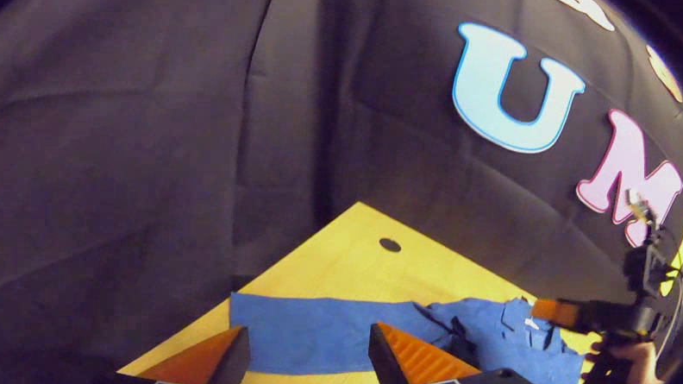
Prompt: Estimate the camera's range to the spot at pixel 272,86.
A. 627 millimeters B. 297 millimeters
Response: A

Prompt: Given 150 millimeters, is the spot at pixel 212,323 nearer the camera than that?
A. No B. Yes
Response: A

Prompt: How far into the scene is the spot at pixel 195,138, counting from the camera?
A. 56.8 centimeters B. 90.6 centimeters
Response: A

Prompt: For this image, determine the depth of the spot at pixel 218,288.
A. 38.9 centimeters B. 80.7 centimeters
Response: B

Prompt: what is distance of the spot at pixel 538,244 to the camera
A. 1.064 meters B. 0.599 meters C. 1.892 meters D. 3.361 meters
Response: B

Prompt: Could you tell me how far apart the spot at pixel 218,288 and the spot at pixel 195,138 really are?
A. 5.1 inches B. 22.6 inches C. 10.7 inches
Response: B

